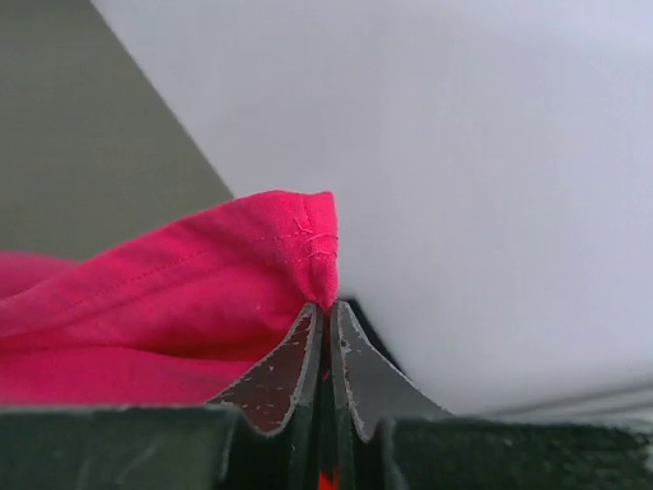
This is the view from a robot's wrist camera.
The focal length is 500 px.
Question: How far from the camera would you say the point at x=102, y=182 is? Measure in centimeters.
Answer: 64.9 cm

Question: Is the point at x=330, y=326 less than 30 cm out from the lens?
Answer: yes

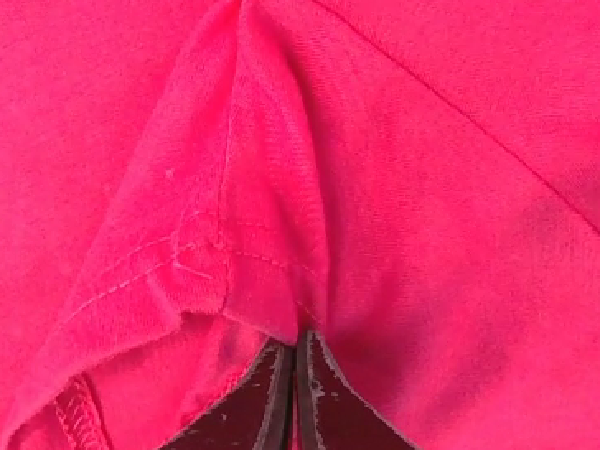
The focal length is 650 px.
Question: How far from the camera would you say the point at x=379, y=220 is? Measure in centimeters.
Answer: 14.3 cm

Question: Is the point at x=196, y=310 less than 30 cm out from the lens?
Answer: yes

